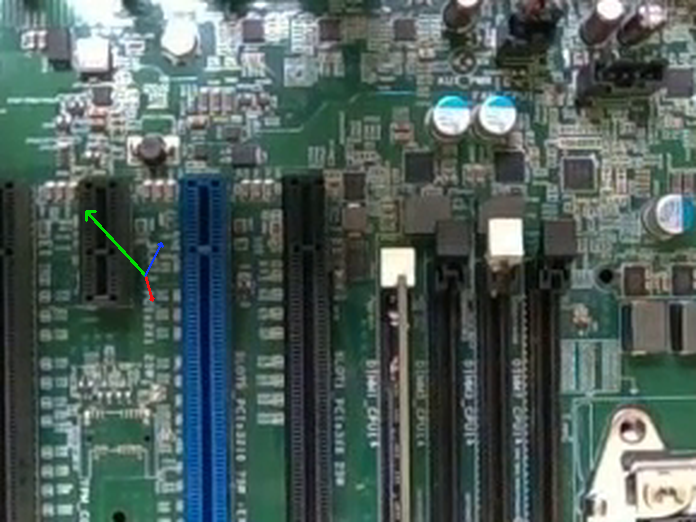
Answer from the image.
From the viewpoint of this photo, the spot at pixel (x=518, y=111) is 0.202m away.
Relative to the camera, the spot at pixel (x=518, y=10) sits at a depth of 0.187m.
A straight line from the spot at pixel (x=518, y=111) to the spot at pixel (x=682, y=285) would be 0.050m long.
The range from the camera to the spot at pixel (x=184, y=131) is 0.201m.
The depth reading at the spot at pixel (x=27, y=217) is 0.192m.
